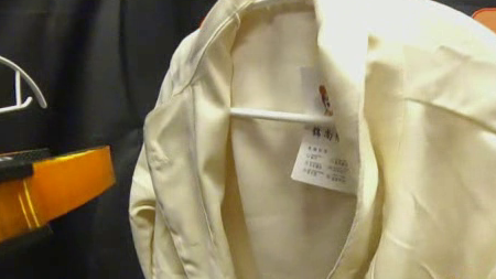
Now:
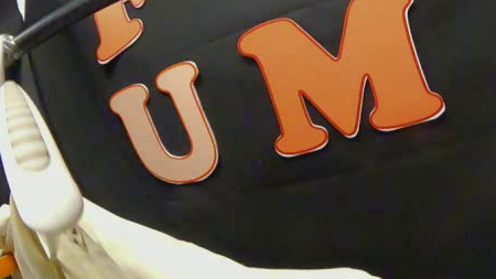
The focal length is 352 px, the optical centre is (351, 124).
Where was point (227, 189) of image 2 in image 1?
hidden
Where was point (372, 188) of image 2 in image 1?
hidden
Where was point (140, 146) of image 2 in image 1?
hidden
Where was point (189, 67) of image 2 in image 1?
hidden
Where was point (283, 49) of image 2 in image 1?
hidden
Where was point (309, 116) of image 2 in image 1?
hidden
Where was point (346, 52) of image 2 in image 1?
hidden
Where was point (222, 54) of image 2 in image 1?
hidden
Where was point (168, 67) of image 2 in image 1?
hidden
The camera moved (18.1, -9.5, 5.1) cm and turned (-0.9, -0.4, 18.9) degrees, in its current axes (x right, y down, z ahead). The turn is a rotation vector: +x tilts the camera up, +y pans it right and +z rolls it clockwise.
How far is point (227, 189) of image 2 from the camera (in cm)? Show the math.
In image 1: hidden, so can't triangulate
Depth ≈ 77.7 cm
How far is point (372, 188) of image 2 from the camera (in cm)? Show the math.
In image 1: hidden, so can't triangulate
Depth ≈ 73.3 cm
